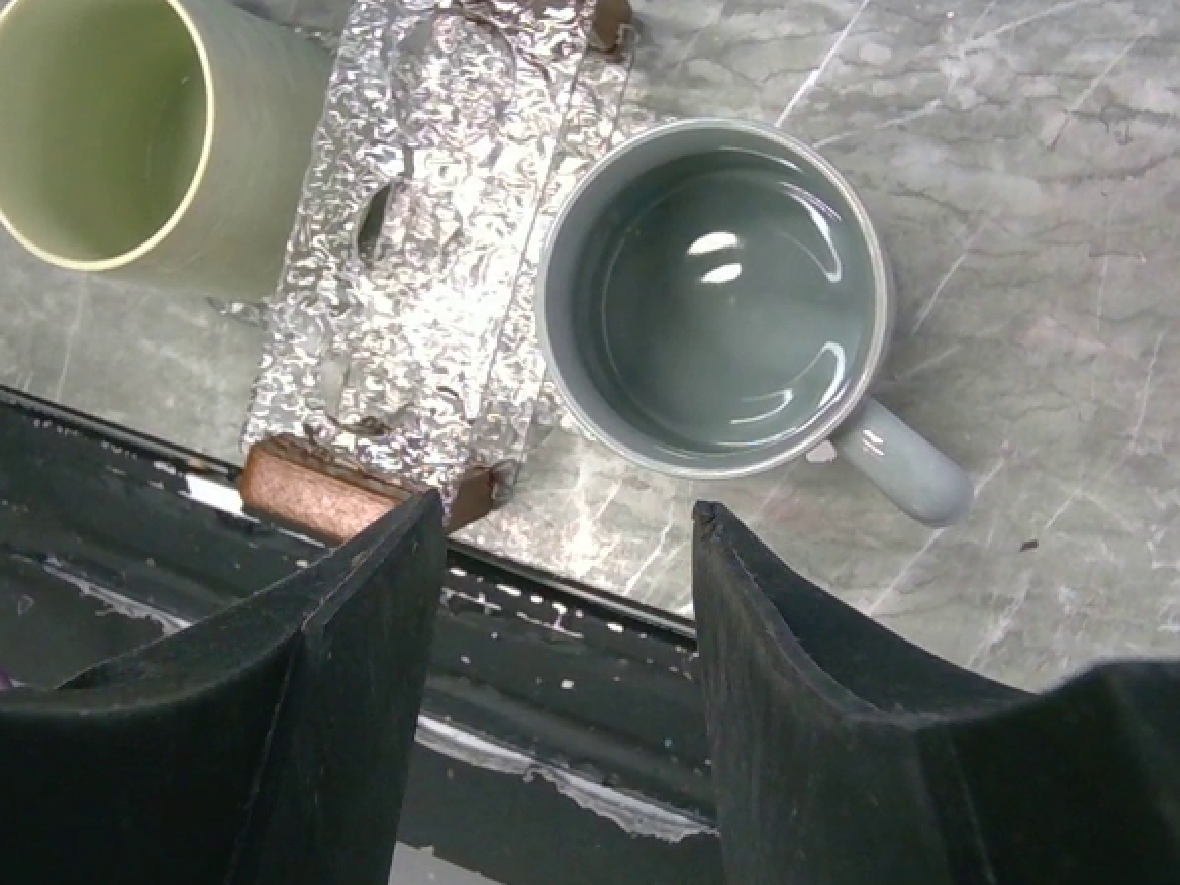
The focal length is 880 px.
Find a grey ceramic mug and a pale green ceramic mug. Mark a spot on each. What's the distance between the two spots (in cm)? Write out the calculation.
Grey ceramic mug: pixel (714, 300), depth ≈ 29.6 cm
Pale green ceramic mug: pixel (106, 118), depth ≈ 31.4 cm
Offset in the image plane ≈ 22.7 cm
Depth offset = 31.4 - 29.6 = 1.8 cm
Distance = sqrt(offset in the image plane^2 + depth offset^2) = sqrt(22.7^2 + 1.8^2) = 22.8 cm
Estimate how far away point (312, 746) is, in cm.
8.2
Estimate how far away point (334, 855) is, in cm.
9.0
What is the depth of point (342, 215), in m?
0.266
